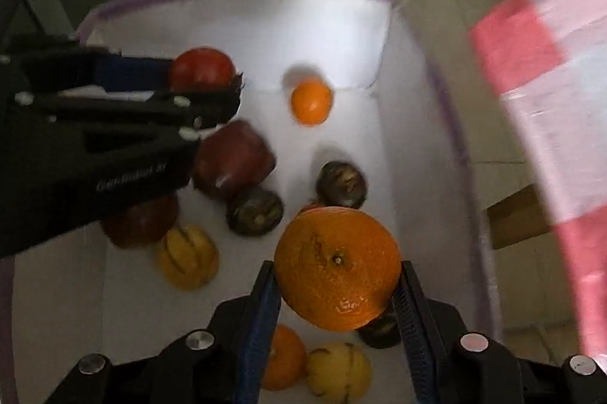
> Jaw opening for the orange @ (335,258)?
3.9 cm
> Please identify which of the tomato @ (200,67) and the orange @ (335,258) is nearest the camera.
the orange
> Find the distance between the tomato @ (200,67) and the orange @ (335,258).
11.9 cm
